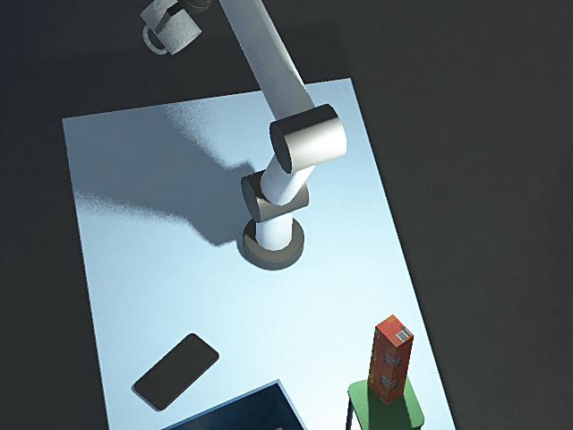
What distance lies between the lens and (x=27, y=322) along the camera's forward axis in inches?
139.26

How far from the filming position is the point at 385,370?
233.4 cm

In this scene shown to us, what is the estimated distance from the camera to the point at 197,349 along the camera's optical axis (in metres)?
2.78

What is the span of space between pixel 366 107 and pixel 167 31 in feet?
3.30

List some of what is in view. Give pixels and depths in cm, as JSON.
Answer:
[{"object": "phone", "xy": [176, 371], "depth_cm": 274.8}]

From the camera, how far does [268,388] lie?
8.573 ft

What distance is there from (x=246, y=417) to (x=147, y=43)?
88.3cm

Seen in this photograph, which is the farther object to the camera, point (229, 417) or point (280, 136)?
point (229, 417)

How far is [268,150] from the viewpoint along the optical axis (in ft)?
10.05

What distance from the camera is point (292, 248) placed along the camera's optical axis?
2.88 meters

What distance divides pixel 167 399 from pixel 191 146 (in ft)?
1.95

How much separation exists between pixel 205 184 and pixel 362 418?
78.4cm

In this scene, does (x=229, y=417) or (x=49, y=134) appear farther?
(x=49, y=134)

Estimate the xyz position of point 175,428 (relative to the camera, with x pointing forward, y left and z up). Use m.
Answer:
(2.563, 0.192, -0.368)

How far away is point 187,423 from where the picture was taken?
257.0cm

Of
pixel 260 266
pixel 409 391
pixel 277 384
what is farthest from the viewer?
pixel 260 266

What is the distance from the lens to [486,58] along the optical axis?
4.06 metres

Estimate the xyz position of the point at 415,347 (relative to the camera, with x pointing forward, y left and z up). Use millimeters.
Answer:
(2800, -244, -249)
